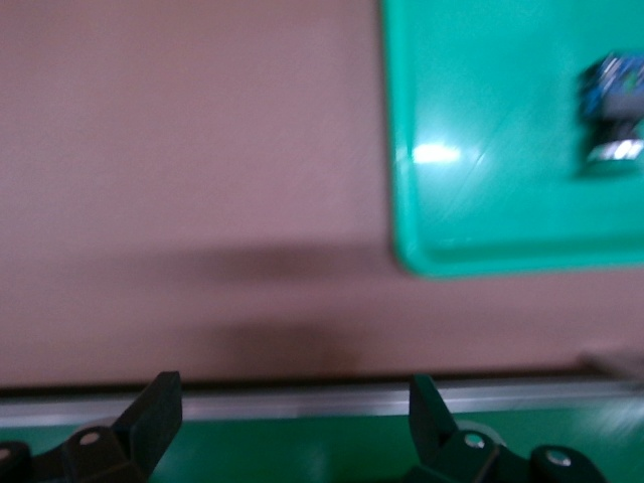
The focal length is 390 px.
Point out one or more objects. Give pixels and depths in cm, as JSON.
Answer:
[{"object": "tray", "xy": [473, 201], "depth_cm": 29.3}]

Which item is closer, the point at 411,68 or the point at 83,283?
the point at 411,68

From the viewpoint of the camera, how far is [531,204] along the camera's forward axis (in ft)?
0.96

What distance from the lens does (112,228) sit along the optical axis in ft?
0.98

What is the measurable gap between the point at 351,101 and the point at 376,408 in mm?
213

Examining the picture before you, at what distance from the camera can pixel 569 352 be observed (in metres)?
0.30

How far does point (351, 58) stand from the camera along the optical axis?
0.28 m

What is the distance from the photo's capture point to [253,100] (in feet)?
0.95

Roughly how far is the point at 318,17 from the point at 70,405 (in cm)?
32.0

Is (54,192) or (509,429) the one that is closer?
(509,429)

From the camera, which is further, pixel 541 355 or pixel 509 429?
pixel 541 355

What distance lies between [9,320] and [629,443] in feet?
1.47

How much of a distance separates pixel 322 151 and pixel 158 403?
210 millimetres

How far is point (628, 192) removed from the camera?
29.1cm

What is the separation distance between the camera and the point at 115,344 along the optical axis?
0.31m

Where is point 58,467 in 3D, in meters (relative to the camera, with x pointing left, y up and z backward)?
(0.068, -0.057, -0.099)

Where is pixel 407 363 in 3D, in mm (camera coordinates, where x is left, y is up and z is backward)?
(-65, -95, -305)

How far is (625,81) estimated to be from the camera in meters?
0.26
